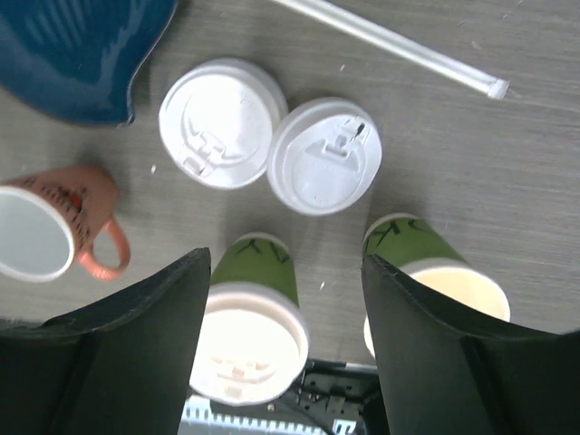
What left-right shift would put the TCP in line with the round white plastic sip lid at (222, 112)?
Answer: Around 46 millimetres left.
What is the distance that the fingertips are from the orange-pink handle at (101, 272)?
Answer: 177 millimetres from the fingertips.
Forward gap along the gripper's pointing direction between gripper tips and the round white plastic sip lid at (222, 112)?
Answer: Around 133 millimetres to go.
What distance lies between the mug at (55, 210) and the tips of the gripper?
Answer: Distance is 165 millimetres.
